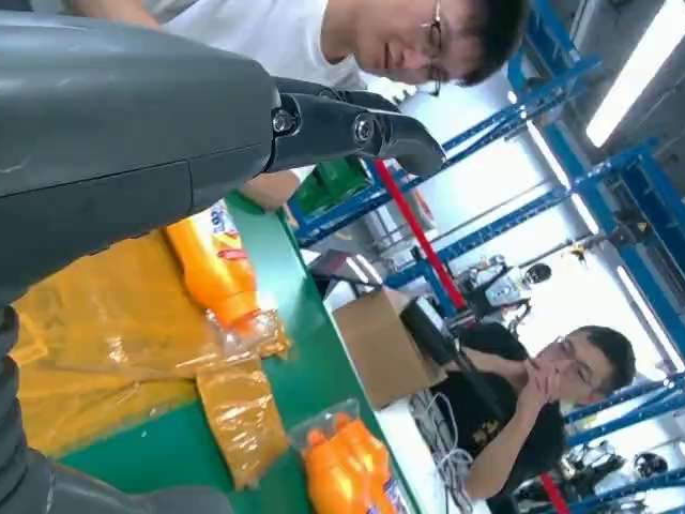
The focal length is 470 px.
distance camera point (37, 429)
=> About 27.8 centimeters.
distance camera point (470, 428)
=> About 115.8 centimeters.
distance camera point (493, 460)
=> About 105.3 centimeters.
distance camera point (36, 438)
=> About 27.5 centimeters.
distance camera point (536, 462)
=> About 120.2 centimeters.
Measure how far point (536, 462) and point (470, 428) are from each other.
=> Somewhere around 21.1 centimeters.
